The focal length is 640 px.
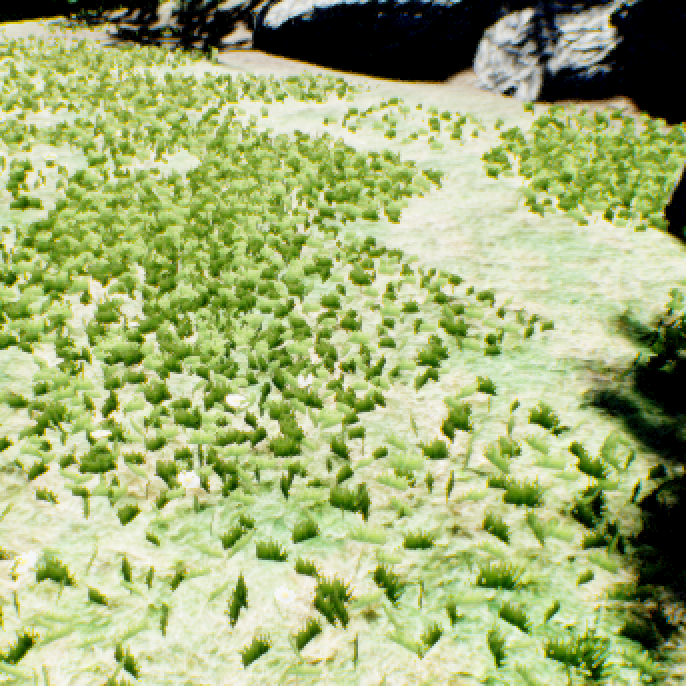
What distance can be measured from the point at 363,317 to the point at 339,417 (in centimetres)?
91

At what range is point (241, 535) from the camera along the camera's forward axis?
2.05 metres

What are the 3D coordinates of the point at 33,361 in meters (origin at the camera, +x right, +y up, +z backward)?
(-1.45, -0.09, -2.81)

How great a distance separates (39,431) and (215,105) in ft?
18.9

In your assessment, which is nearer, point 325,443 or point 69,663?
point 69,663

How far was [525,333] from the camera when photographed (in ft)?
10.7

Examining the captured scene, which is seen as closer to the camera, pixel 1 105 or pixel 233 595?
pixel 233 595

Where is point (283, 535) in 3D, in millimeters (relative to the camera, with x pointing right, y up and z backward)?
(-209, -643, -2101)

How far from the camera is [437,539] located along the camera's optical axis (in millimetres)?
2156

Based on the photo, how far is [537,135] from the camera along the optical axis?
6489 mm

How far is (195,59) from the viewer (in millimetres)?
9531

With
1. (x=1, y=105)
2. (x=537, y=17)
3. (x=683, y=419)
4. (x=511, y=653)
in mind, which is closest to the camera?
(x=511, y=653)

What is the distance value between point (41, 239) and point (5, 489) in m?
2.20

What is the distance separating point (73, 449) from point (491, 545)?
154 centimetres

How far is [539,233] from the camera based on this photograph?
449 centimetres

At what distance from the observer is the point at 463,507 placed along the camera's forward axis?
7.51 ft

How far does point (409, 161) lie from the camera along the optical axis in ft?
18.1

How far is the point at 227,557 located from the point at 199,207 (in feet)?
9.70

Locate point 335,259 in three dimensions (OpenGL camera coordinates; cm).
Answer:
(-7, 50, -395)

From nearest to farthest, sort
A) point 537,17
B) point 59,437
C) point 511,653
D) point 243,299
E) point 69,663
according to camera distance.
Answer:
point 69,663
point 511,653
point 59,437
point 243,299
point 537,17

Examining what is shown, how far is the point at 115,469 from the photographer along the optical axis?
228 centimetres

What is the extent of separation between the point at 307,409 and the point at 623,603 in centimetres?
129

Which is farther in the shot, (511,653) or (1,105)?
(1,105)
